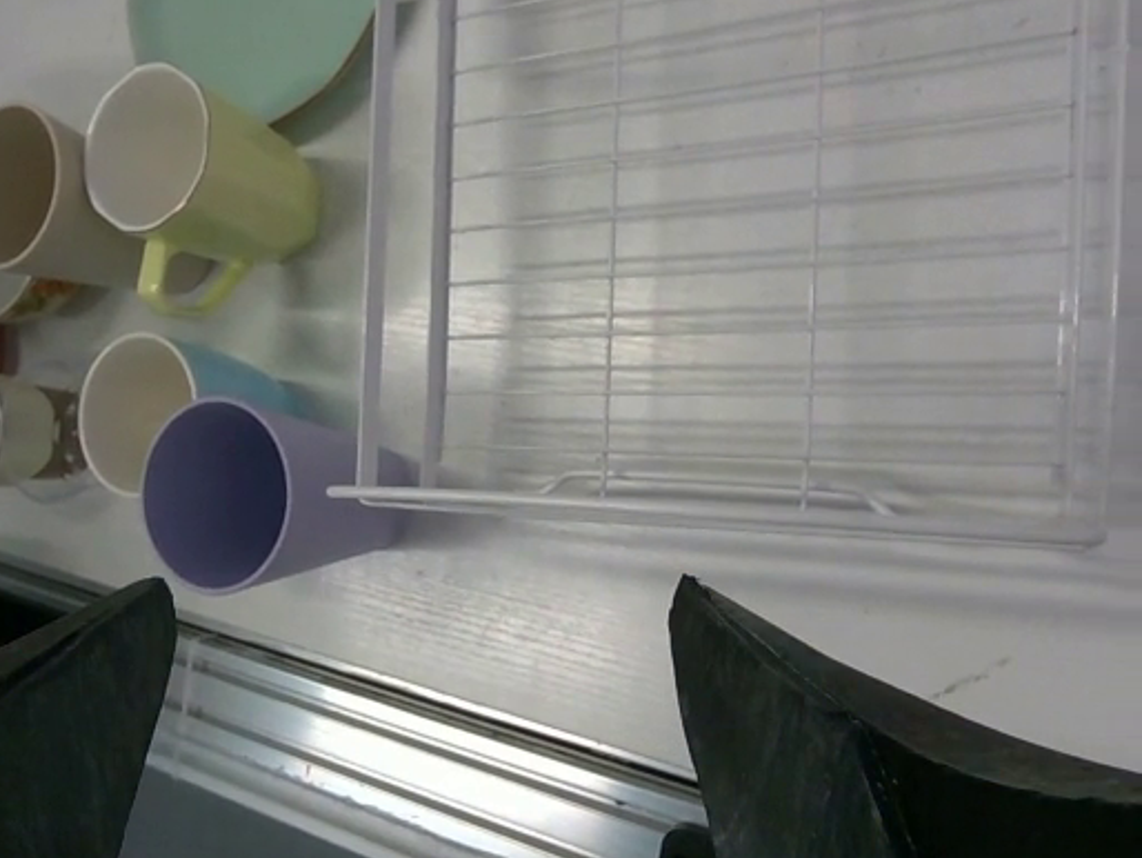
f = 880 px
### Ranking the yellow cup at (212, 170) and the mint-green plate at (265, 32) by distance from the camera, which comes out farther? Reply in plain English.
Ranking the yellow cup at (212, 170) and the mint-green plate at (265, 32) by depth, the farther comes out as the mint-green plate.

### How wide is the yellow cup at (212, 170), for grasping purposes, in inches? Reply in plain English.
The breadth of the yellow cup at (212, 170) is about 3.6 in.

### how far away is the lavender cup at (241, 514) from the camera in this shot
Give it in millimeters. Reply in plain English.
The lavender cup at (241, 514) has a depth from the camera of 435 mm.

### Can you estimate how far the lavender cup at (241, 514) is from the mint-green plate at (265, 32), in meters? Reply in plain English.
From the mint-green plate at (265, 32) to the lavender cup at (241, 514) it is 0.304 m.

